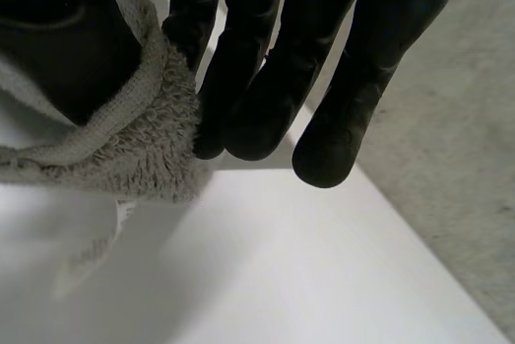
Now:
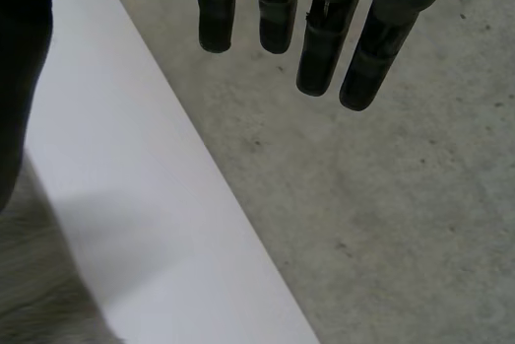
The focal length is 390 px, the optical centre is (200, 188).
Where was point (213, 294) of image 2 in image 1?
[377, 274]
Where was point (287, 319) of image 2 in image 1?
[453, 298]
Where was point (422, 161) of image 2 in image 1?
out of view
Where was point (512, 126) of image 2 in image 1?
out of view
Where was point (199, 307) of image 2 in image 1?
[370, 288]
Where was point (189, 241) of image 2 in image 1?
[339, 221]
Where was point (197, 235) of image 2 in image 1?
[344, 214]
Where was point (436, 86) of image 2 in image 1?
out of view
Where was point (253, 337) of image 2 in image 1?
[429, 318]
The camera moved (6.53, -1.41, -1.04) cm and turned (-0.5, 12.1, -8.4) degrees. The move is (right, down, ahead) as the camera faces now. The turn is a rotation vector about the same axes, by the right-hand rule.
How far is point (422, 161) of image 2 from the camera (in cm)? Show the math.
Same point in image 1: out of view, so can't triangulate
Depth: about 52.8 cm
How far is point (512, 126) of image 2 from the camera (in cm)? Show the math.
Same point in image 1: out of view, so can't triangulate
Depth: about 48.3 cm
